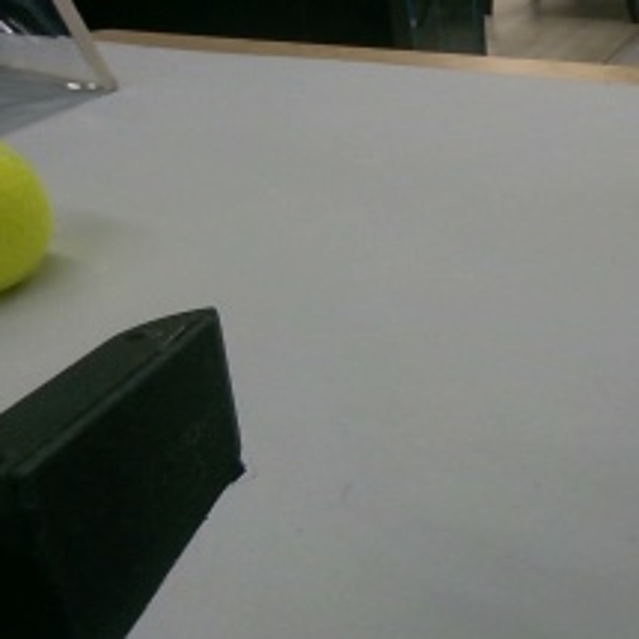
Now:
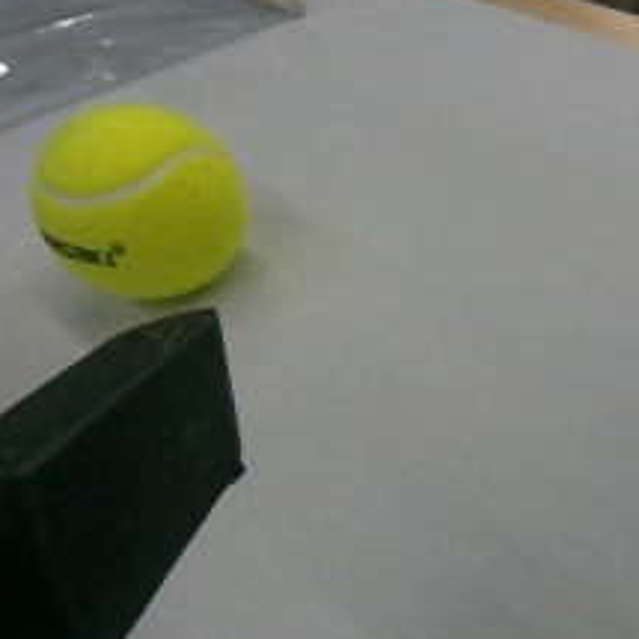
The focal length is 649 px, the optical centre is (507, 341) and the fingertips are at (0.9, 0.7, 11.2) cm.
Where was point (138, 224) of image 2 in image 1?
out of view
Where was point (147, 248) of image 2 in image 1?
out of view
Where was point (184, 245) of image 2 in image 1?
out of view
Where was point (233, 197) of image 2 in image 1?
[29, 191]
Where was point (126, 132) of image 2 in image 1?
out of view
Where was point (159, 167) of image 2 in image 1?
out of view
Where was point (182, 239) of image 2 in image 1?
out of view
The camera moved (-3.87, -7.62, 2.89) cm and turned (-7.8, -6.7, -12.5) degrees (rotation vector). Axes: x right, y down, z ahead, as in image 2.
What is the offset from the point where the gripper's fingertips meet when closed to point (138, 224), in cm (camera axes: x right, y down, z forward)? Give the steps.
Same point in image 1: out of view, so can't triangulate
Depth by eye ≈ 19.8 cm
Right of the camera = (x - centre x) × depth / focal length = (138 - 507) × 19.8 / 649 = -11.3 cm
Down from the camera = (y - centre y) × depth / focal length = (224 - 341) × 19.8 / 649 = -3.6 cm
From the fingertips = (right, down, depth) - fingertips = (-11.3, -3.6, 19.8) - (0.9, 0.7, 11.2) = (-12.2, -4.3, 8.6) cm
Would the fingertips close on that exact spot? no
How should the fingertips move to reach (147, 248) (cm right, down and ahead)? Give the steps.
Same point in image 1: out of view, so can't triangulate
Depth by eye ≈ 20.2 cm
Right of the camera = (x - centre x) × depth / focal length = (147 - 507) × 20.2 / 649 = -11.2 cm
Down from the camera = (y - centre y) × depth / focal length = (248 - 341) × 20.2 / 649 = -2.9 cm
From the fingertips = (right, down, depth) - fingertips = (-11.2, -2.9, 20.2) - (0.9, 0.7, 11.2) = (-12.1, -3.6, 9.0) cm
Would the fingertips close on that exact spot? no
